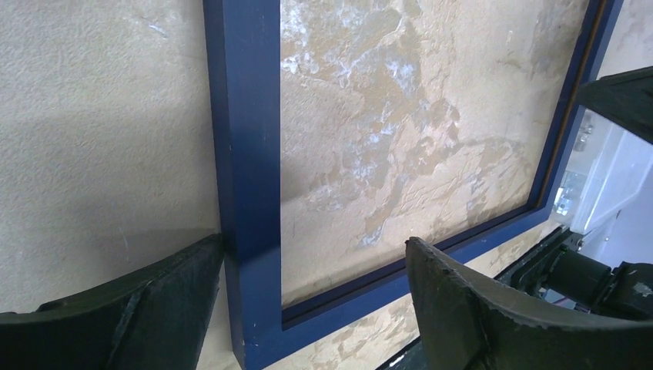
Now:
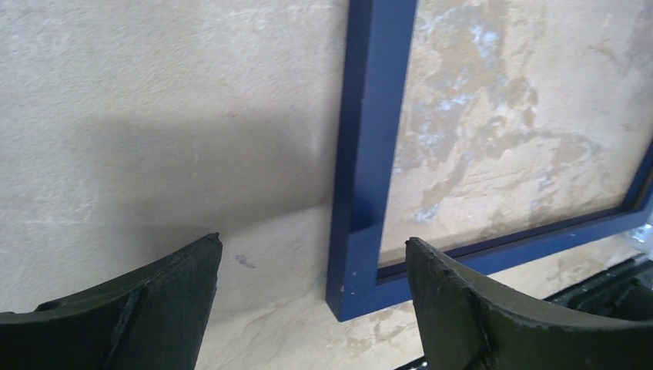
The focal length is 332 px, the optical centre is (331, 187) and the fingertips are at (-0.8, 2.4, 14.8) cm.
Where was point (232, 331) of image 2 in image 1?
out of view
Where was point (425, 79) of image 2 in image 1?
[351, 119]
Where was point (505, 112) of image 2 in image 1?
[431, 132]
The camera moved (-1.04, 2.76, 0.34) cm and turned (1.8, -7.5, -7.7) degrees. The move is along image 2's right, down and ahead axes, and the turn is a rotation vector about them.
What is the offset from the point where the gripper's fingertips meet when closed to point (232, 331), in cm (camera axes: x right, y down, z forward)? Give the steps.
Match in image 1: out of view, so can't triangulate
Estimated depth ≈ 17.4 cm
Right of the camera = (x − centre x) × depth ÷ focal length = (232 − 331) × 17.4 ÷ 332 = -5.2 cm
Down from the camera = (y − centre y) × depth ÷ focal length = (331 − 187) × 17.4 ÷ 332 = 7.5 cm
Offset = (right, down, depth) − fingertips = (-5.2, 7.5, 17.4) − (-0.8, 2.4, 14.8) = (-4.4, 5.1, 2.6) cm
Is that point where the fingertips would close? no
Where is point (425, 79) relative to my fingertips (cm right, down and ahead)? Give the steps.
Match in image 1: (351, 119)
Lens distortion: small
Without the rotation = (351, 119) rotated by (-1.8, 7.5, 7.7) degrees = (403, 135)
Shift in y = 135 − 79 = 56 px
Pixels from centre = 135 − 187 = -52 px
Depth = (focal length × move down − pixels from centre × move ahead) ÷ shift = (332 × 2.76 − (-52) × 0.34) ÷ 56 = (916.32 − (-17.68)) ÷ 56 = 934 ÷ 56 = 16.7 cm
Right of the camera = (x − centre x) × depth ÷ focal length = (425 − 331) × 16.7 ÷ 332 = 4.7 cm
Down from the camera = (y − centre y) × depth ÷ focal length = (79 − 187) × 16.7 ÷ 332 = -5.4 cm
Offset = (right, down, depth) − fingertips = (4.7, -5.4, 16.7) − (-0.8, 2.4, 14.8) = (5.5, -7.8, 1.9) cm
Is that point where the fingertips would close? no
